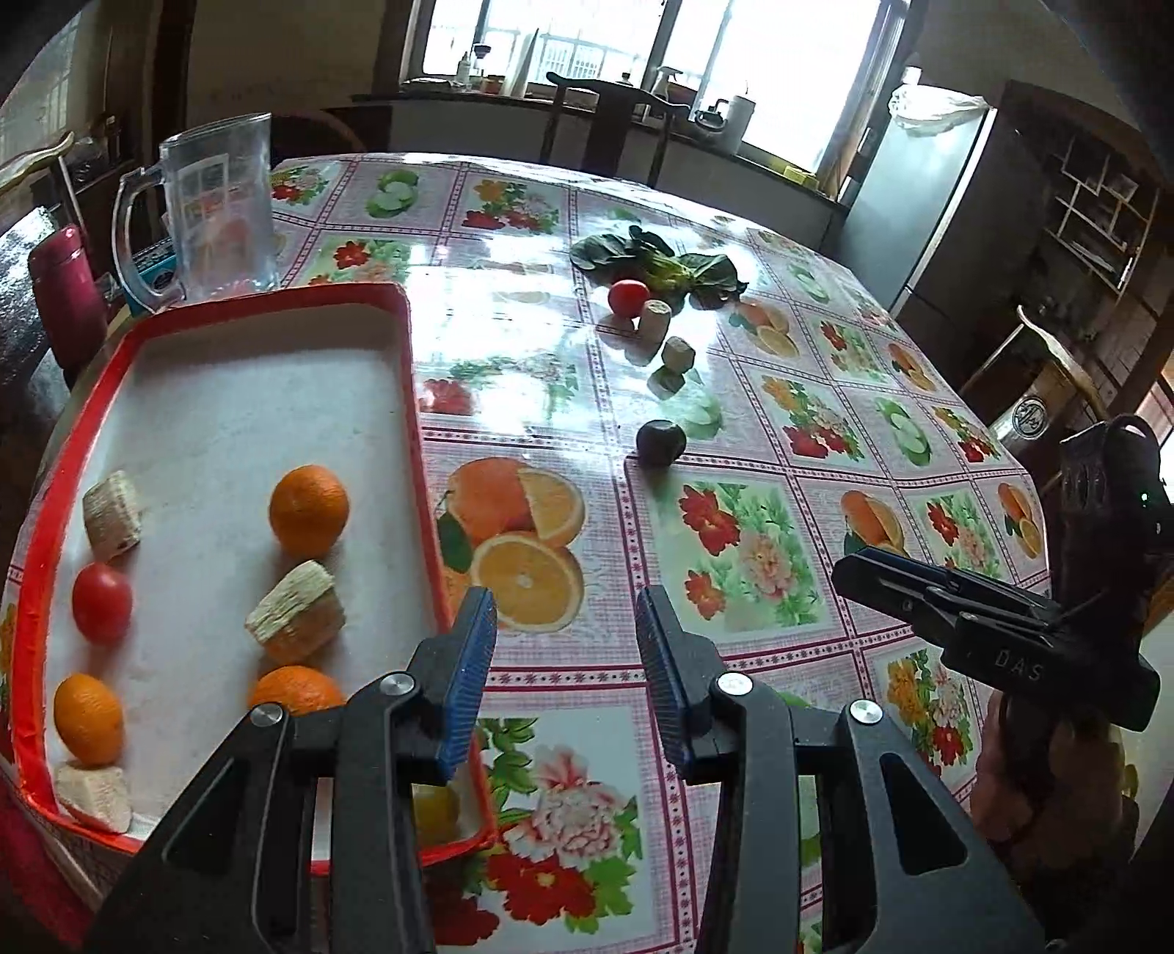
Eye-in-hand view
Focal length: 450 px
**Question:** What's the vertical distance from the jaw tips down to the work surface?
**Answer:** Approximately 0.050 m

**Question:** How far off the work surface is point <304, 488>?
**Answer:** Approximately 0.031 m

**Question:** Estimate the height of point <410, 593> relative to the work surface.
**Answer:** Approximately 0.000 m

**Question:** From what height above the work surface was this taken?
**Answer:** Approximately 0.170 m

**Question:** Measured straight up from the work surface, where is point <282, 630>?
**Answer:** Approximately 0.027 m

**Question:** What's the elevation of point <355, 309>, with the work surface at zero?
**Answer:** Approximately 0.015 m

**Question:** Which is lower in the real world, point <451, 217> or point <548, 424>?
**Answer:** Point <548, 424>

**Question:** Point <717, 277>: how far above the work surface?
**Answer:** Approximately 0.024 m

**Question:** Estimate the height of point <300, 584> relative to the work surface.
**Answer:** Approximately 0.028 m

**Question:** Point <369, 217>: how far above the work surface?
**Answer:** Approximately 0.020 m

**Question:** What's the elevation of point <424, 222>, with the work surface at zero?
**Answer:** Approximately 0.018 m

